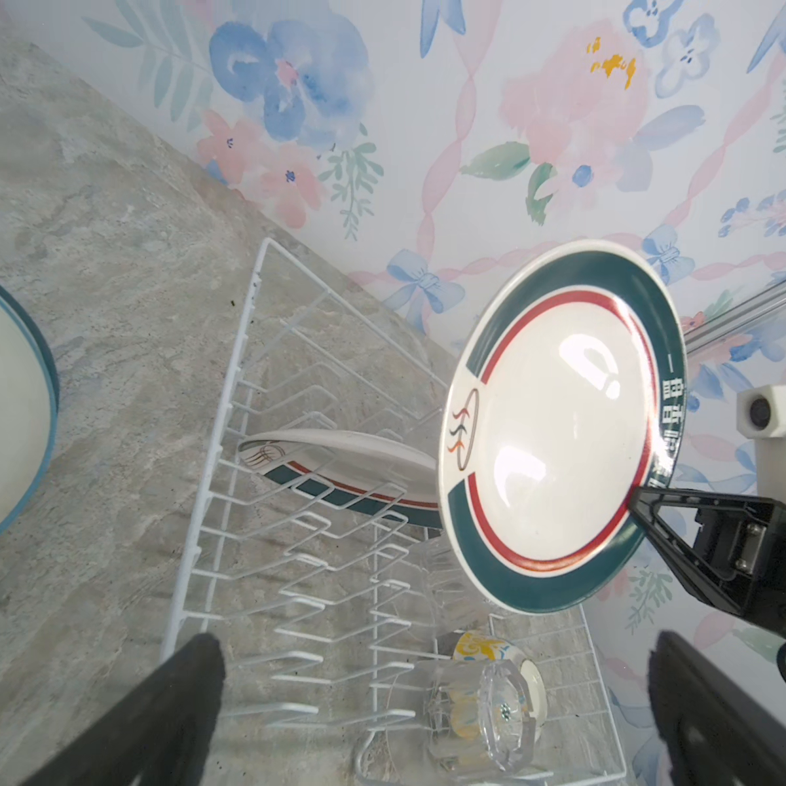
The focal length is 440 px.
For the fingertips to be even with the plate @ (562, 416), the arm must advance 6 in.
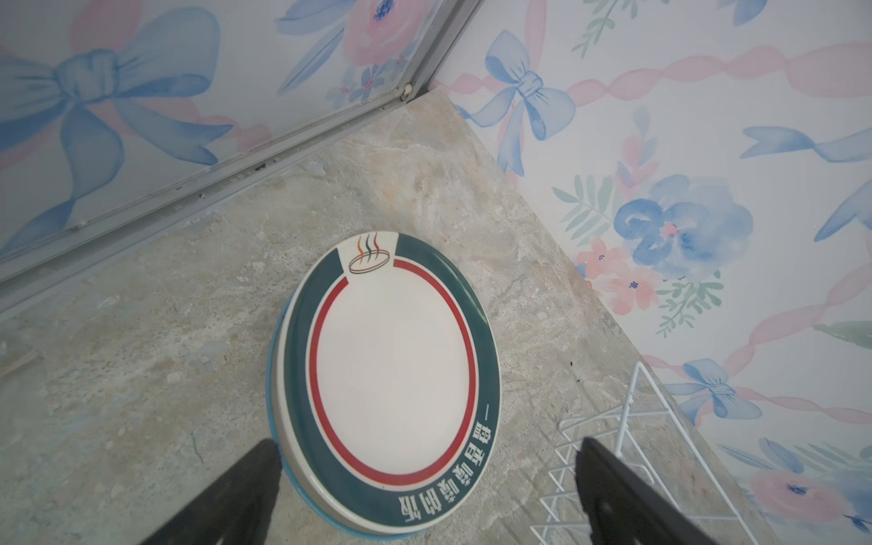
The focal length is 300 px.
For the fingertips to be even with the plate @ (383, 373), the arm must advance 5 in.
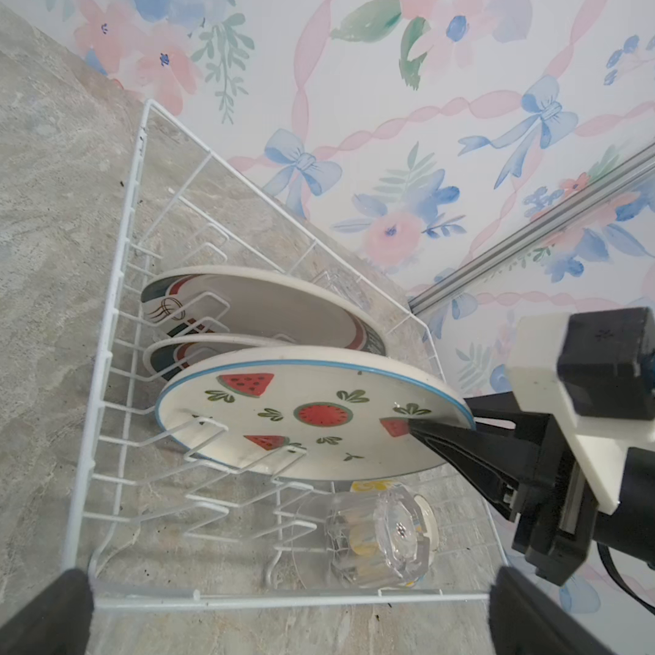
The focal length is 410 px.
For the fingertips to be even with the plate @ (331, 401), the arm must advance 5 in.
